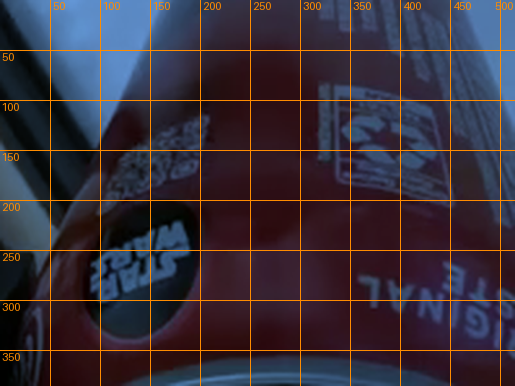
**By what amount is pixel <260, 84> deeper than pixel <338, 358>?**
2.4 centimetres

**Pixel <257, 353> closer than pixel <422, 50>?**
yes

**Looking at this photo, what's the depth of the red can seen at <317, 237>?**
7.6 centimetres

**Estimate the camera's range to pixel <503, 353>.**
7.3 centimetres

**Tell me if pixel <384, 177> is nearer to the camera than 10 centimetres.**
yes

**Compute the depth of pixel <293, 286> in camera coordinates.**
7.3 centimetres

